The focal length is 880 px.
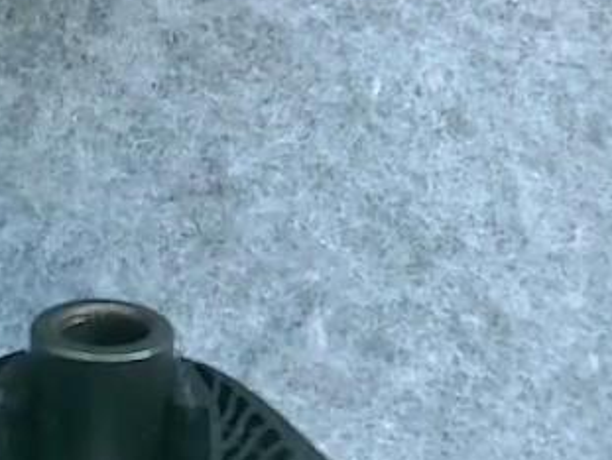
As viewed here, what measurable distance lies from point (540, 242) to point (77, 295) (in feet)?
0.270

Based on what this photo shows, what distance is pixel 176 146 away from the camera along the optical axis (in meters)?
0.156

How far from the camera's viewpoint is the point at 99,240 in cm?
15.0

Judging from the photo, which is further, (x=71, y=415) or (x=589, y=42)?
(x=589, y=42)

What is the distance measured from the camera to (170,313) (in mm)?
150

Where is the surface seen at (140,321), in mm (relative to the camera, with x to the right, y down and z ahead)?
(-22, 12, 117)

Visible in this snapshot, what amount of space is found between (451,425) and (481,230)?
0.035m

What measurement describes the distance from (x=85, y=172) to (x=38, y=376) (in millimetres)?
53

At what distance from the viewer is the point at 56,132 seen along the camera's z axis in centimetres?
15.2

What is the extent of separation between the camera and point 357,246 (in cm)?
15.8

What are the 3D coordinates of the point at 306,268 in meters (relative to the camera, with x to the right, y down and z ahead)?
(0.000, 0.007, 0.156)

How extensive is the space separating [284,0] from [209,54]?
1.8 centimetres

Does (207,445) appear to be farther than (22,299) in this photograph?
No

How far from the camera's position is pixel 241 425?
0.356 feet

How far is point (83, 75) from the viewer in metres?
0.155

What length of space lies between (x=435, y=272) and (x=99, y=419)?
73 mm

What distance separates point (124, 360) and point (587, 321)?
0.091 m

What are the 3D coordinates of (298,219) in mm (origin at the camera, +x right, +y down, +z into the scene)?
(-1, -2, 157)

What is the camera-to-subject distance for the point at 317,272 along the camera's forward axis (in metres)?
0.156

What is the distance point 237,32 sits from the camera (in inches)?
6.37

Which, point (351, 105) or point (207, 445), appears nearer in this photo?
point (207, 445)
